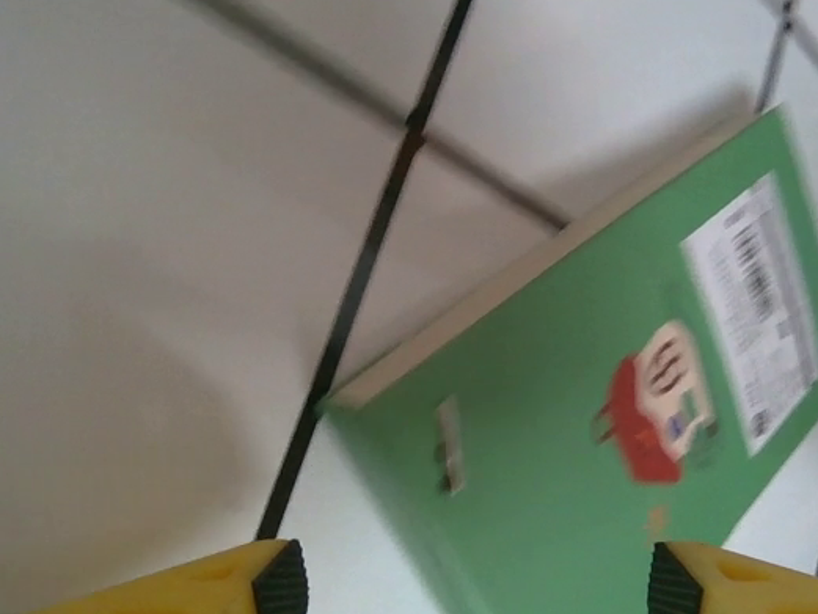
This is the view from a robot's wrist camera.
<question>To switch this shot from landscape to portrait, suppose you rotate it a quarter turn to the left, counterclockwise. Would the green notebook seen at (605, 404) then sit above or below the barcode seen at (744, 242)?</question>
<answer>below</answer>
<question>If this photo were rotated a full 360 degrees, would the green notebook seen at (605, 404) end up to the right or left of the barcode seen at (744, 242)?</question>
<answer>left</answer>
<question>If rows were numbered upward starting from the bottom edge, which of the barcode seen at (744, 242) or the green notebook seen at (605, 404) would be in a lower-numbered row?</question>
<answer>the green notebook</answer>
